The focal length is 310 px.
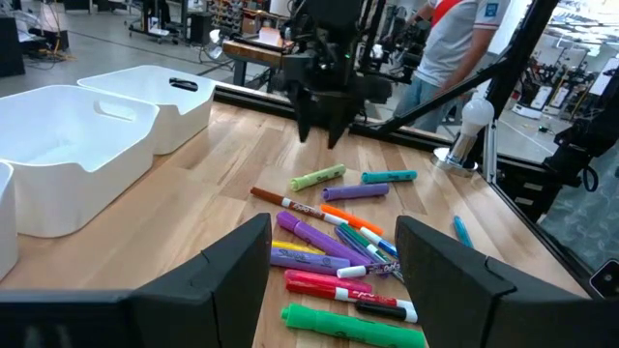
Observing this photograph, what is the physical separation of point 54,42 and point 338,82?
14.596 ft

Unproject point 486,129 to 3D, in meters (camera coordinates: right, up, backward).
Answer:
(0.373, 0.103, -0.665)

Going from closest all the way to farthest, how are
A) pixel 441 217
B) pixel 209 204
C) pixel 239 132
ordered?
pixel 209 204 < pixel 441 217 < pixel 239 132

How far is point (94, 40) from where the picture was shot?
4257mm

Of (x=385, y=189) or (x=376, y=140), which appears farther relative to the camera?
(x=376, y=140)

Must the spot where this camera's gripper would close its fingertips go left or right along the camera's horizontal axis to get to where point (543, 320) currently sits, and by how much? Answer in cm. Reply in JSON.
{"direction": "right", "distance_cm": 2.7}

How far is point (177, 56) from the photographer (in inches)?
162.91

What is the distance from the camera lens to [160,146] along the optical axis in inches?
17.90

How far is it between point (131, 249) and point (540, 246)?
548 mm

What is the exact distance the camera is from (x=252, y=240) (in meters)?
0.081

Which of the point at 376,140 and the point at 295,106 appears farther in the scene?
the point at 376,140

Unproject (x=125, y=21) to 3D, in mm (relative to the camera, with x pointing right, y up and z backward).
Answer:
(-3118, 2600, -5183)

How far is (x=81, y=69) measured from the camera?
3.240 m

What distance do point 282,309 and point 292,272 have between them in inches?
1.50

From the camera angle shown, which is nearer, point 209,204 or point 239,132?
point 209,204

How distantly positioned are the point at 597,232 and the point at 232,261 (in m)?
2.752

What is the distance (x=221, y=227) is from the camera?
0.353 meters

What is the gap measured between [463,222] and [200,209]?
0.386m

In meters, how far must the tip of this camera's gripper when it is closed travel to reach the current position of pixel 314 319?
0.176

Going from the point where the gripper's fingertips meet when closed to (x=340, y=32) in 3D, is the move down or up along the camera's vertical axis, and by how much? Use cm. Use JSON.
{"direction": "up", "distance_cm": 19.6}

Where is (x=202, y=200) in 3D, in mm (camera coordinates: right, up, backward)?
(-135, -29, -389)

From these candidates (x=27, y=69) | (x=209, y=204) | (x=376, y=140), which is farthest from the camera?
(x=27, y=69)

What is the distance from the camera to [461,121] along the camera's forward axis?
0.664m

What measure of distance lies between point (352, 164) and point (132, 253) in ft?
1.299

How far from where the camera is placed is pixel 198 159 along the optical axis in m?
0.479

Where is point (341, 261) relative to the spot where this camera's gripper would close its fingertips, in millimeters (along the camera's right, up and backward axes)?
(21, -68, -213)

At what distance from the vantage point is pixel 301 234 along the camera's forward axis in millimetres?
360
